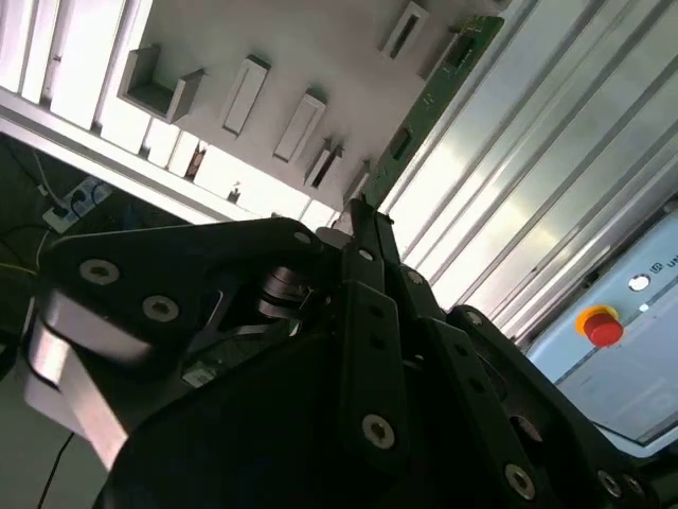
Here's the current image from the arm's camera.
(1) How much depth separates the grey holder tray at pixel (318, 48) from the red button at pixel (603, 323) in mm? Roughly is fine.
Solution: 68 mm
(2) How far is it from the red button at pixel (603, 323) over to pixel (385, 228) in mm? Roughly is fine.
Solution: 308 mm
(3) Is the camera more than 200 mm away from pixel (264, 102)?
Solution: Yes
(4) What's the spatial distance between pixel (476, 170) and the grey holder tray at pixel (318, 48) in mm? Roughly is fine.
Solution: 159 mm
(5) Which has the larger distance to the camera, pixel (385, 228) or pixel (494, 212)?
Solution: Pixel (494, 212)
